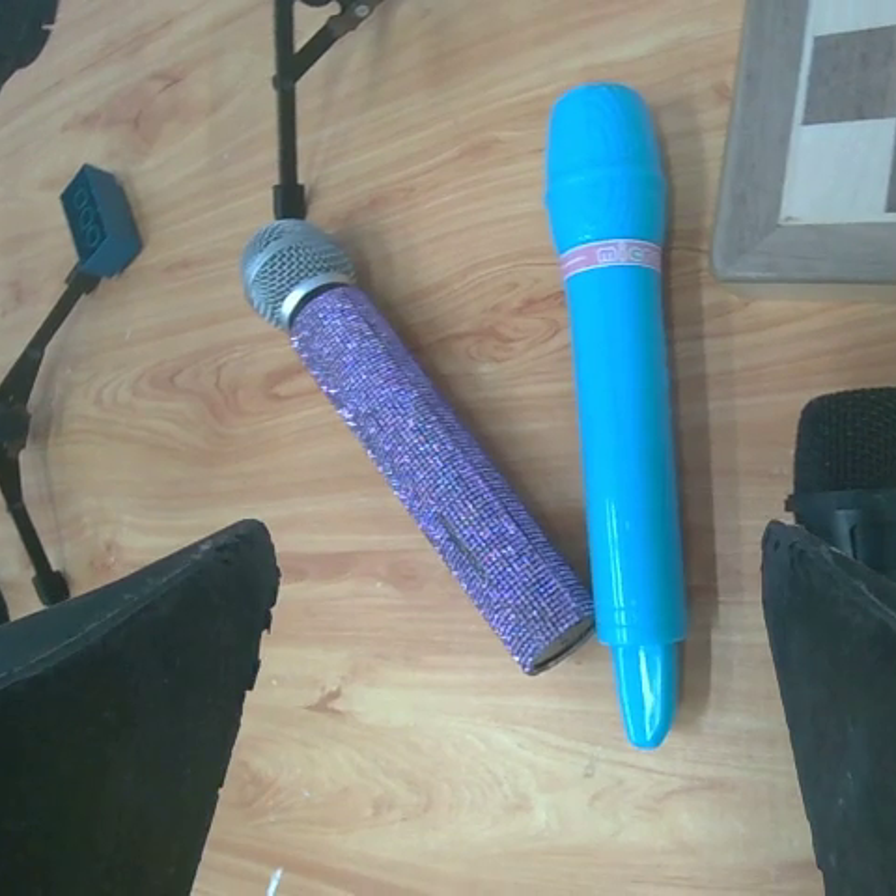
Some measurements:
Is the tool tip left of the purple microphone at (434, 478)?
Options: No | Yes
No
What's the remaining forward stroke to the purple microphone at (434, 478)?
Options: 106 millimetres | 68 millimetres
106 millimetres
